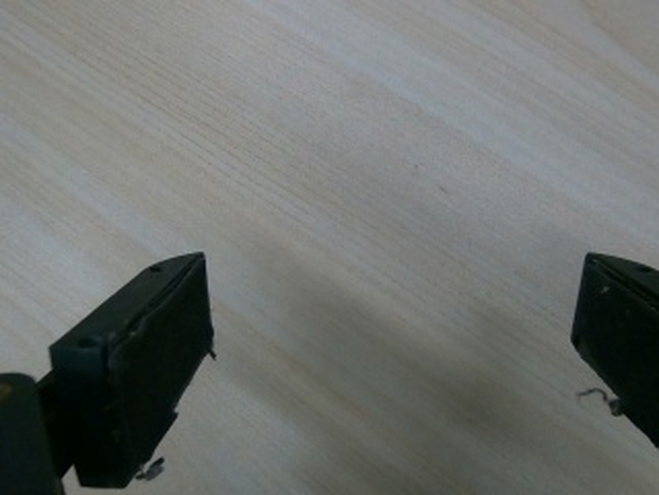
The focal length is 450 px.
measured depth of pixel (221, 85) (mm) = 139
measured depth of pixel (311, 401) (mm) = 121
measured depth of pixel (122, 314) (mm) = 69
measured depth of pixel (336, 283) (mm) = 125
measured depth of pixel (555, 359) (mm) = 116
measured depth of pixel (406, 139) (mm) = 130
